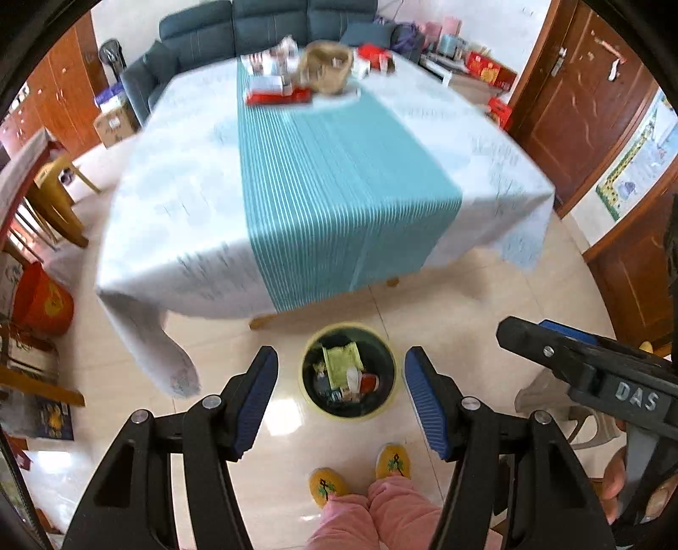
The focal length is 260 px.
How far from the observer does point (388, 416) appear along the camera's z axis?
0.74 metres

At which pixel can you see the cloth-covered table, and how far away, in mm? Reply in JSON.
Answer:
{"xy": [190, 203], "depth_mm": 223}

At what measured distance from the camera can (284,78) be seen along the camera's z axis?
30.5cm

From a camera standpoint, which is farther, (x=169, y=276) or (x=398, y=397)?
(x=398, y=397)

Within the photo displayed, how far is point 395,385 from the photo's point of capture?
559mm

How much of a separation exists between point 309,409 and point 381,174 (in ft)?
2.30

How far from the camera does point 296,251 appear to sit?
0.24m

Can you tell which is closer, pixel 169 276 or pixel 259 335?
pixel 169 276

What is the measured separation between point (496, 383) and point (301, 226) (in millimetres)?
950

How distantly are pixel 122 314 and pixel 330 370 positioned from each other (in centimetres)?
58.6

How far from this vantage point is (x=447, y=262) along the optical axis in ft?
1.33

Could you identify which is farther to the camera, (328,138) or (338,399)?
(338,399)

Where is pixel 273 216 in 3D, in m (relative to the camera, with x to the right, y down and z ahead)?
(-0.057, -0.062, 0.220)

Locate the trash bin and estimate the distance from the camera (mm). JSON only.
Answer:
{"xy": [349, 372], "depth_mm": 696}

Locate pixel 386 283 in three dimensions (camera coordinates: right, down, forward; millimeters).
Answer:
(177, -10, 936)

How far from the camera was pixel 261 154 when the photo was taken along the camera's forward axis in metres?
0.26

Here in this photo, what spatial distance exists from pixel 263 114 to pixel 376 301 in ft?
2.34

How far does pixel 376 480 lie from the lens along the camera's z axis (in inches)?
24.53

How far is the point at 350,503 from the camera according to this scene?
49.7cm
